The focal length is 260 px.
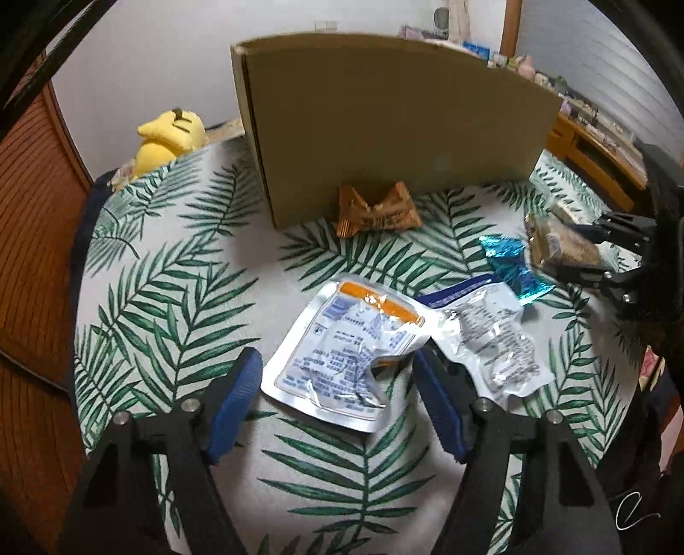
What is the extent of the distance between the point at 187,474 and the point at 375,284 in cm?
12.5

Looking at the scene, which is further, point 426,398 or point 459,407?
point 426,398

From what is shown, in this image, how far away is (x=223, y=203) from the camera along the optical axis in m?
0.20

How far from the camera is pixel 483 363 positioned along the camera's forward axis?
11.7 centimetres

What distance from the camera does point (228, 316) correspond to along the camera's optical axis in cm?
14.1

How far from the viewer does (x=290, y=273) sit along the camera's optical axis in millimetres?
156

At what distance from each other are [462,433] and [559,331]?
13.4 cm

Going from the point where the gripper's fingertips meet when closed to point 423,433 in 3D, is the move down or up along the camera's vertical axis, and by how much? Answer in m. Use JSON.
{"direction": "down", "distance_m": 0.038}

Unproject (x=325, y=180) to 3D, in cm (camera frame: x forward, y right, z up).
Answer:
(15.7, -0.8, 6.5)

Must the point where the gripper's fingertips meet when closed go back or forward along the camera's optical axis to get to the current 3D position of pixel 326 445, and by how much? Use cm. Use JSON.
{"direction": "back", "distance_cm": 2.7}

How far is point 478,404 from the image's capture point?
0.07m

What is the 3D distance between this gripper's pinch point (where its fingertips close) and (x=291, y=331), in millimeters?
26

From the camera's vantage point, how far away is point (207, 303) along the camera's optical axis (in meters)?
0.15

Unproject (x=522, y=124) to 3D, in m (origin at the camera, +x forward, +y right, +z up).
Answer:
(0.162, 0.167, 0.144)

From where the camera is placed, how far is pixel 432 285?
5.98 inches

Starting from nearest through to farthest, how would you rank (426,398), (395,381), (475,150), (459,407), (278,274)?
(459,407)
(426,398)
(395,381)
(278,274)
(475,150)

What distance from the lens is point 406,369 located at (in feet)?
0.41

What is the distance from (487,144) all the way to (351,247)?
5.95 inches

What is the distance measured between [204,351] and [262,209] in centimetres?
11.5

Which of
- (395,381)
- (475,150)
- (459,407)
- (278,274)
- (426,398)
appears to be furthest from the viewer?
(475,150)

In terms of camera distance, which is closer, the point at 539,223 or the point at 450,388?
the point at 450,388

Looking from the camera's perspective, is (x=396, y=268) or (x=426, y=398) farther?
(x=396, y=268)

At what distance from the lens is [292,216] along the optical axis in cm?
17.1

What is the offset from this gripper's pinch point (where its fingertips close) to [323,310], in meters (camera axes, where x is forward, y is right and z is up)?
(0.006, -0.008, 0.021)

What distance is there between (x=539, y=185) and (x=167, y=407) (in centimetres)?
40.6

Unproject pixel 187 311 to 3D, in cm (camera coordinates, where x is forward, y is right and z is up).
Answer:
(14.2, -9.3, -1.7)

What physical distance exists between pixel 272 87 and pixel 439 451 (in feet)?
0.62
